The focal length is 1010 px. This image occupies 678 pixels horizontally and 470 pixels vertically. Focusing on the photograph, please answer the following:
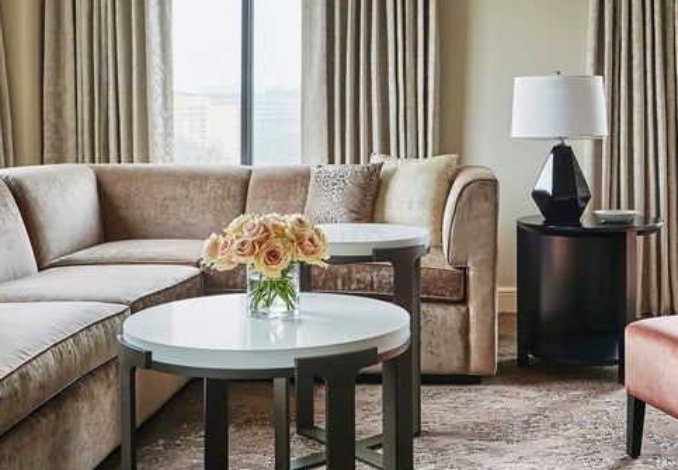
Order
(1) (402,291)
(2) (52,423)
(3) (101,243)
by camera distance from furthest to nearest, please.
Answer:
1. (3) (101,243)
2. (1) (402,291)
3. (2) (52,423)

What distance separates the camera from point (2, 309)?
9.95 feet

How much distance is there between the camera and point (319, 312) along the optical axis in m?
2.45

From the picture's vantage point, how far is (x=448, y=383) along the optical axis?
3988 millimetres

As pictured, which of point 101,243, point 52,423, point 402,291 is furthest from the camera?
point 101,243

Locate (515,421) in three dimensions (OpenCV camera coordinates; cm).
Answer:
(60, 64, 341)

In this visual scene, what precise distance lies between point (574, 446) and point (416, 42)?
279 centimetres

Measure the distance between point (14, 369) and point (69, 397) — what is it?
0.35 metres

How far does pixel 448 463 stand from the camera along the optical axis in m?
2.98

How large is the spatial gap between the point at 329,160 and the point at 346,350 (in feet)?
11.1

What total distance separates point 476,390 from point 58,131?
2859 millimetres

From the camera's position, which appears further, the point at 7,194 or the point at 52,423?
the point at 7,194

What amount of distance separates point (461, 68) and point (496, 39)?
0.80ft

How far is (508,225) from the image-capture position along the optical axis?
18.0 feet

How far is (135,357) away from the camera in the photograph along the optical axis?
6.91 ft

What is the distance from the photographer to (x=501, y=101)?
5.42 metres

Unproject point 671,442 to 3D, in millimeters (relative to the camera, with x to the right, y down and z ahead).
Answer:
(1050, 660, 3098)

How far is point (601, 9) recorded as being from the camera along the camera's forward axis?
5193 millimetres

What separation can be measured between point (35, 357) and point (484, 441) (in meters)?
1.40

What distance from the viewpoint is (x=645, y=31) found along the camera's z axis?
5.16 meters

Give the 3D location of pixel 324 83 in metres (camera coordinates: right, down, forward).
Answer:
(-0.07, -0.80, 5.37)

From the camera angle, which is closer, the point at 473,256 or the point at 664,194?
the point at 473,256

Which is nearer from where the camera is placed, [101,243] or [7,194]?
[7,194]
